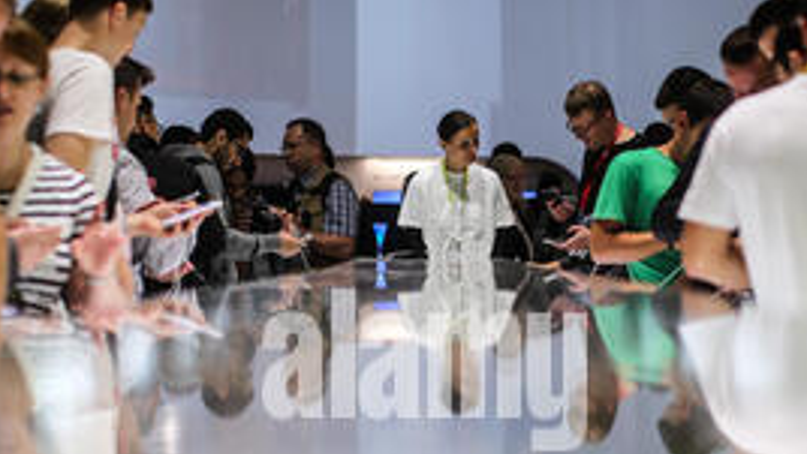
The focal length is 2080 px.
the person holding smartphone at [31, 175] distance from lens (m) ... 4.68
